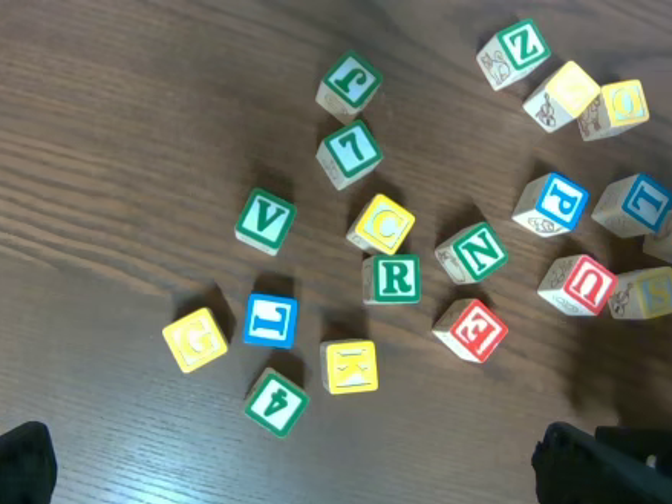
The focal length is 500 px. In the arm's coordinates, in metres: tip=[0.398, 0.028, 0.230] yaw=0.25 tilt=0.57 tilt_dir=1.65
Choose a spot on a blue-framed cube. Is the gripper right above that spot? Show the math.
Blue-framed cube: pixel (273, 311)
Going straight down, the gripper lands at: (250, 364)
Gap right in the image ≈ 0.013 m
Gap up in the image ≈ 0.034 m
Image right, in the arm's axes = (cos(yaw), sin(yaw)) = (cos(0.25), sin(0.25)) = (0.969, 0.247)
Image up, in the arm's axes = (-sin(yaw), cos(yaw)) = (-0.247, 0.969)
Move = gap right · image right + gap up · image up = 0.013 · (0.969, 0.247) + 0.034 · (-0.247, 0.969) = (0.004, 0.036) m
Target = tip + move = (0.398, 0.028) + (0.004, 0.036) = (0.402, 0.064) m
Distance to move = √(0.004² + 0.036²) = 0.036 m
Lined up (within 0.02 m)? 0.036 ≥ 0.02, so no
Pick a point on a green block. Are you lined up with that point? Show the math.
Green block: pixel (276, 406)
Going straight down, the gripper lands at: (250, 364)
Gap right in the image ≈ 0.016 m
Gap up in the image ≈ -0.024 m
Image right, in the arm's axes = (cos(yaw), sin(yaw)) = (cos(0.25), sin(0.25)) = (0.969, 0.247)
Image up, in the arm's axes = (-sin(yaw), cos(yaw)) = (-0.247, 0.969)
Move = gap right · image right + gap up · image up = 0.016 · (0.969, 0.247) + (-0.024) · (-0.247, 0.969) = (0.021, -0.019) m
Target = tip + move = (0.398, 0.028) + (0.021, -0.019) = (0.419, 0.009) m
Distance to move = √(0.021² + (-0.019)²) = 0.028 m
Lined up (within 0.02 m)? 0.028 ≥ 0.02, so no
